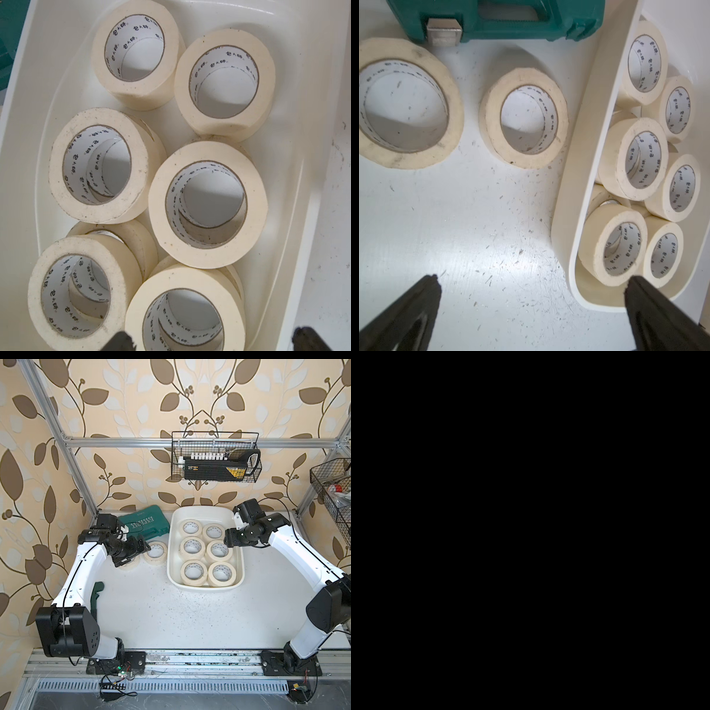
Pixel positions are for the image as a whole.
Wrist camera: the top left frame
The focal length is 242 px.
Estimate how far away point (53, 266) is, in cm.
25.9
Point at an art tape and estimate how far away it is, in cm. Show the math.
Pixel: (208, 255)
Edge pixels: (178, 260), (237, 149)
Size in pixels = sqrt((237 - 178)^2 + (260 - 149)^2) = 126 px
Real size ≈ 11.5 cm
Depth = focal length * real size / size in pixels = 242 * 11.5 / 126 = 22.1 cm
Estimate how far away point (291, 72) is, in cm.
29.6
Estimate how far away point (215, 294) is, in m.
0.227
